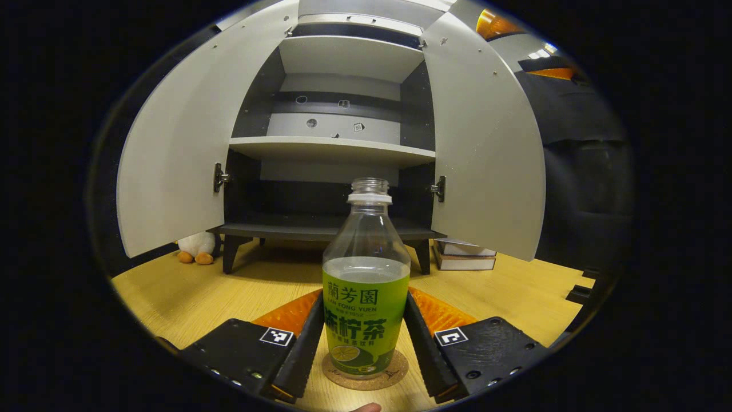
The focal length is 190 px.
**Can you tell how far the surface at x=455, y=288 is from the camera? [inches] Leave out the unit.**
14.0

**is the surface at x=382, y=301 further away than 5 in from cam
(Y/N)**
N

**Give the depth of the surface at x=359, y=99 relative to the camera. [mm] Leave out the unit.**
566

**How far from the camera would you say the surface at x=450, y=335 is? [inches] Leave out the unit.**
2.5

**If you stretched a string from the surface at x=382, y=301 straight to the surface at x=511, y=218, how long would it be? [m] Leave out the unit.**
0.226

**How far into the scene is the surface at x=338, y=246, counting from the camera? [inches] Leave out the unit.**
4.3

